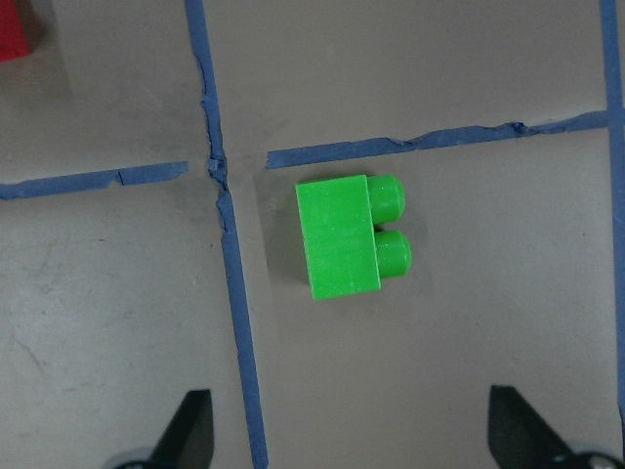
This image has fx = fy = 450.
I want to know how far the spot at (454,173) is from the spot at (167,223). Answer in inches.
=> around 6.8 inches
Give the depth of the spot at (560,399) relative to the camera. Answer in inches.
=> around 11.5 inches
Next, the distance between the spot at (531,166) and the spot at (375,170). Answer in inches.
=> around 3.7 inches
